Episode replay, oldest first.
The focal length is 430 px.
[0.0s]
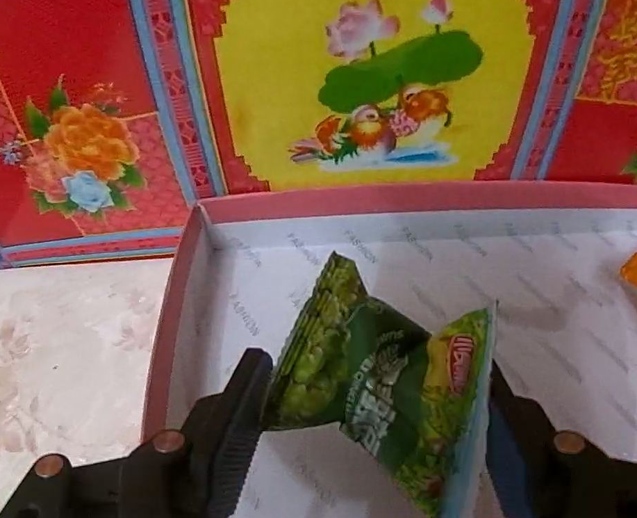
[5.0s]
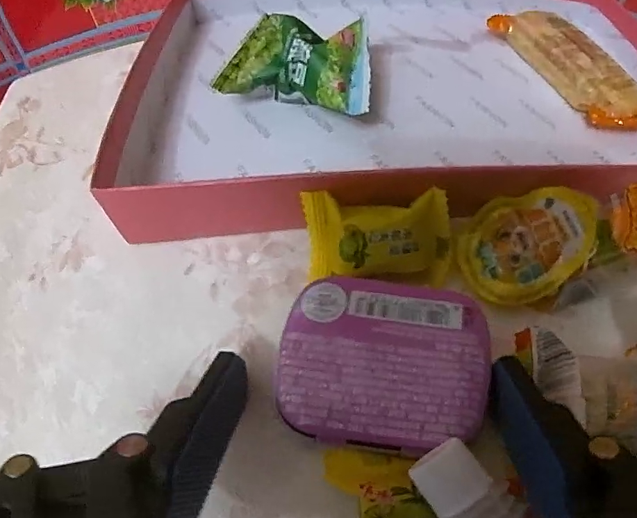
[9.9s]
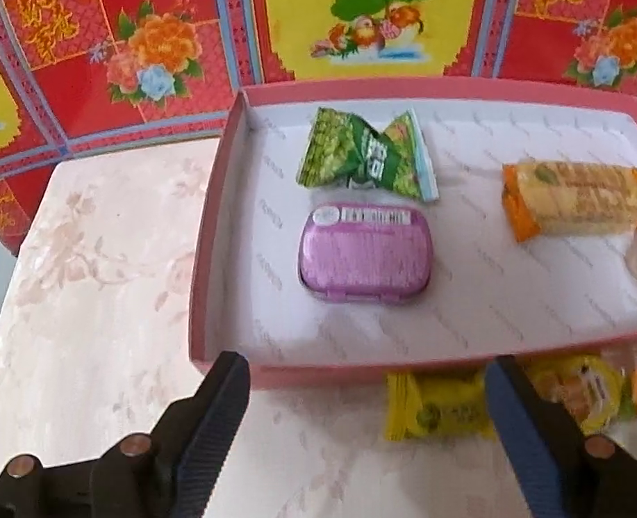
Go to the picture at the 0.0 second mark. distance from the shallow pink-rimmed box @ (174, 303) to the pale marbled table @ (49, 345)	8.4 cm
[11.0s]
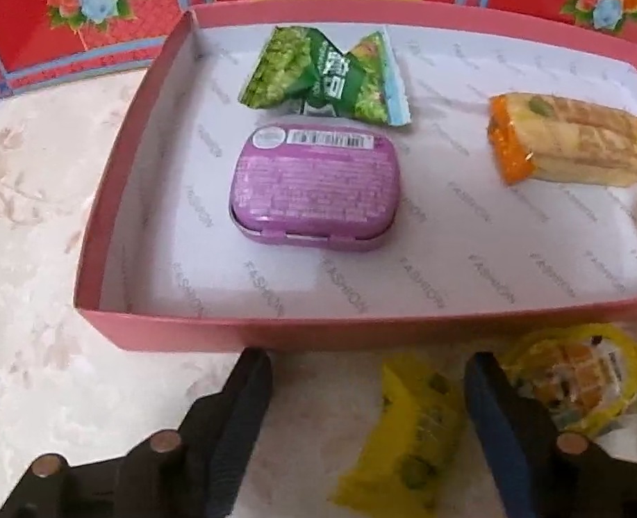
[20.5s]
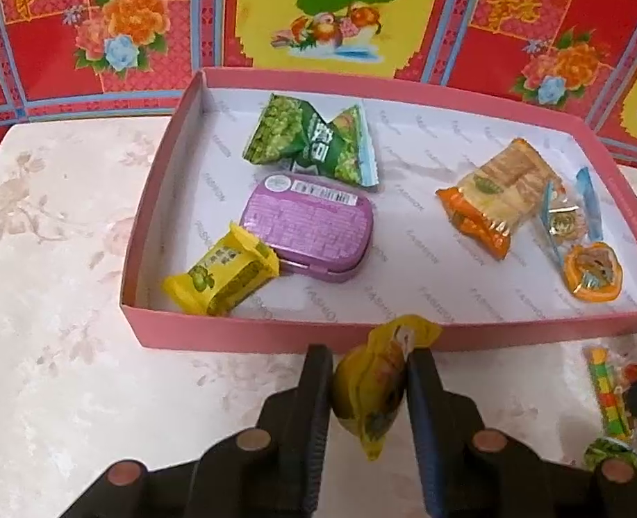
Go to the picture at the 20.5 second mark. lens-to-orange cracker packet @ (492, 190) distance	21.1 cm
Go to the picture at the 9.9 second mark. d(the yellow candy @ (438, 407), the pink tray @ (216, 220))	12.9 cm
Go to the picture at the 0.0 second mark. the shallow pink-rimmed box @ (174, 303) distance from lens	15.7 cm
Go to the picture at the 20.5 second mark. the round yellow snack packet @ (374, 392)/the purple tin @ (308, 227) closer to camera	the round yellow snack packet
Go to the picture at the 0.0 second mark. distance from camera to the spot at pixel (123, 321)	18.5 cm
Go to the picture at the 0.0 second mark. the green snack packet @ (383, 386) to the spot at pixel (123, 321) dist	14.0 cm
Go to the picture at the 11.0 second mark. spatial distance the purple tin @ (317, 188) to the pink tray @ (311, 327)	5.4 cm
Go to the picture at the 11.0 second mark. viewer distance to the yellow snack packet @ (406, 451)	10.0 cm
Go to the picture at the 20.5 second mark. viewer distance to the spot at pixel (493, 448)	7.3 cm
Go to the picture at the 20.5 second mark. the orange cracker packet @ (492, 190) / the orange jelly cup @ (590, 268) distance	7.0 cm
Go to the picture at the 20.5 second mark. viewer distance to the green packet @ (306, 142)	21.4 cm
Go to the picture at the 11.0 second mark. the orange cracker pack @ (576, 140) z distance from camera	15.1 cm
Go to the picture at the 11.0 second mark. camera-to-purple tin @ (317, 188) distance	14.2 cm
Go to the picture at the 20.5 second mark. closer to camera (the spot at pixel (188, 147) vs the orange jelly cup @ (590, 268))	the orange jelly cup @ (590, 268)
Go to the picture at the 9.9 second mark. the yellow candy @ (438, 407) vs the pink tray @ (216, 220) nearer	the yellow candy
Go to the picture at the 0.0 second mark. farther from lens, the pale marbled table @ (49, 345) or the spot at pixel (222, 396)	the pale marbled table @ (49, 345)
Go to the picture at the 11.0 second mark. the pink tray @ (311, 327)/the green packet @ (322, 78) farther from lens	the green packet
